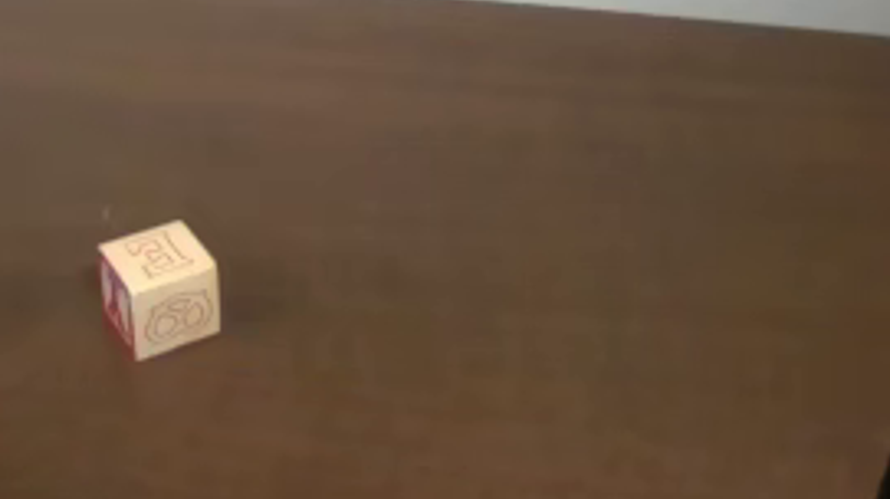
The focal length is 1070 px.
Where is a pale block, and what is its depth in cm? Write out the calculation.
Location: (155, 260)
Opposite edges: (143, 234), (179, 343)
Span in the image = √((179 - 143)² + (343 - 234)²) = 115 px
True span ≈ 3.8 cm
Distance from the camera = focal length × true span / span in the image = 1070 × 3.8 / 115 = 35.4 cm
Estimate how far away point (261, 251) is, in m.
0.41
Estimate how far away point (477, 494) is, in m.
0.31
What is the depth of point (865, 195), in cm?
47.0
